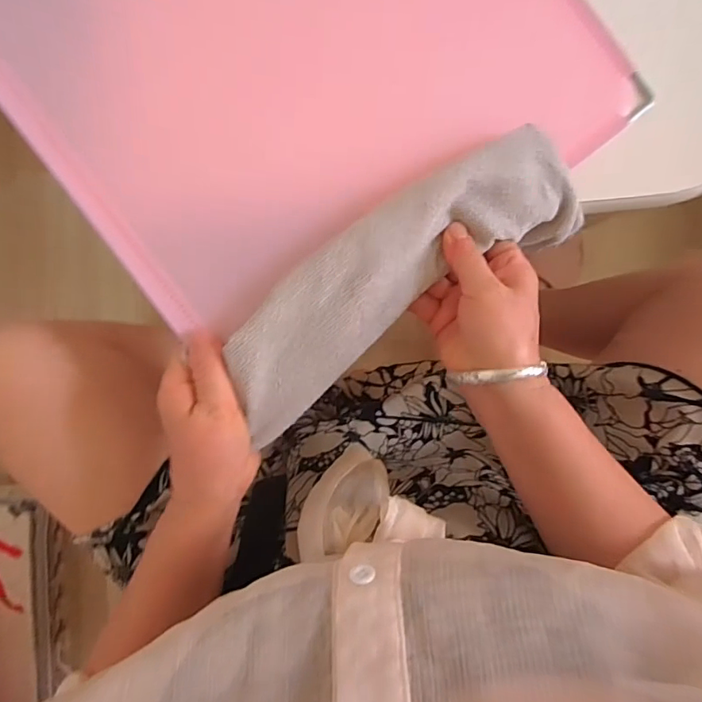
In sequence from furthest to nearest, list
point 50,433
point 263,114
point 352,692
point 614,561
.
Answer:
point 263,114 → point 50,433 → point 614,561 → point 352,692

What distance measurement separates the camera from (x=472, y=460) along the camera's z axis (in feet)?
1.330

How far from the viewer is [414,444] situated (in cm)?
43.9

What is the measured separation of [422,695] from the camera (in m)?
0.172

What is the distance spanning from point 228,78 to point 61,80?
4.78 inches

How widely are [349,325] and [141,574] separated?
20.2 centimetres

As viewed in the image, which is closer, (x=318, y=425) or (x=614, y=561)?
(x=614, y=561)

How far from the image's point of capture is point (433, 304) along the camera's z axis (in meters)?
0.327

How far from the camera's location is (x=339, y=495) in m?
0.336

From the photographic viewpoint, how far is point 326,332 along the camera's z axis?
29.8 centimetres

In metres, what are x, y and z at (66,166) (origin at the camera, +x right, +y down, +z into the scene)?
(-0.176, -0.114, 0.303)

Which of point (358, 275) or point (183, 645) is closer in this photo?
point (183, 645)

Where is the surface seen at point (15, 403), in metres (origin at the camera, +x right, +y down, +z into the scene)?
(-0.240, 0.037, 0.350)

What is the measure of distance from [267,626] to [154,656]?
0.141ft

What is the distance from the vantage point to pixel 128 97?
0.345 m

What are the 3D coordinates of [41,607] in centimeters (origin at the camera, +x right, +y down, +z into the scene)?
(-46.9, 39.0, 74.2)

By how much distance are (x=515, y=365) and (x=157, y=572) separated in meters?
0.245

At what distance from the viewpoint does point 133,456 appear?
0.378m

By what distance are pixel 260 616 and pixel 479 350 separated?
181mm

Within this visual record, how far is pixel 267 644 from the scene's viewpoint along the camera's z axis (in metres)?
0.191

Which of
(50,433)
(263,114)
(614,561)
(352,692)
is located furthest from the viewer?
(263,114)

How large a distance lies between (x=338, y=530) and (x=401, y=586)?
12.8 cm

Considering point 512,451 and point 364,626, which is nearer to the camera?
point 364,626
